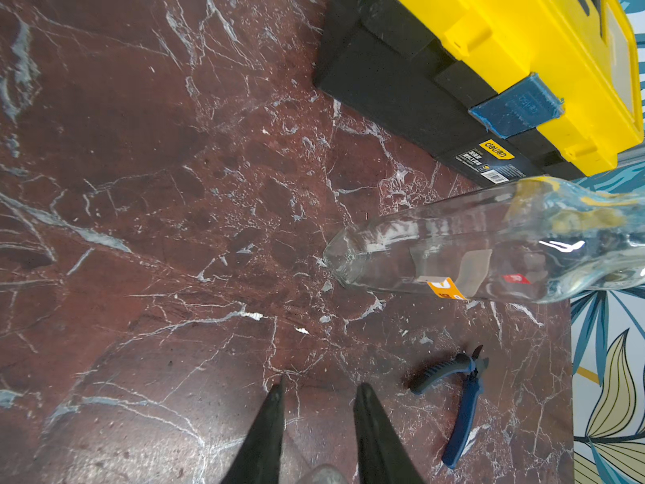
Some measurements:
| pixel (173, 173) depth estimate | 225 mm |
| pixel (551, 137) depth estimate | 291 mm |
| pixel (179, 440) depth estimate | 210 mm |
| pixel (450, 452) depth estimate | 351 mm |
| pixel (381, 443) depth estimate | 67 mm |
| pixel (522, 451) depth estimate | 449 mm |
